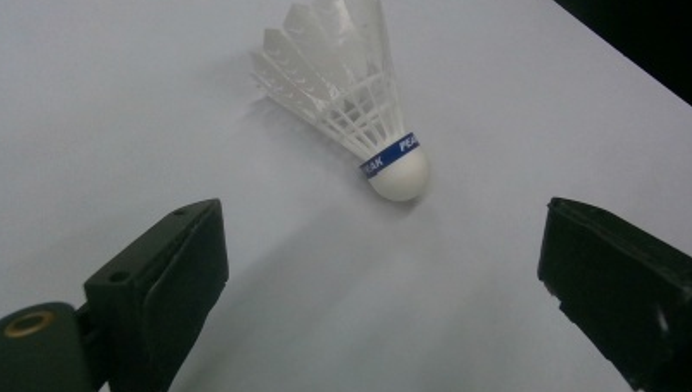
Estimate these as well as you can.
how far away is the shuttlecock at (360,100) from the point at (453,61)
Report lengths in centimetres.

about 11.3 centimeters

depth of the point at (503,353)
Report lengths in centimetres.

about 14.4 centimeters

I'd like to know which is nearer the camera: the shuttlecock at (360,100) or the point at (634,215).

the shuttlecock at (360,100)

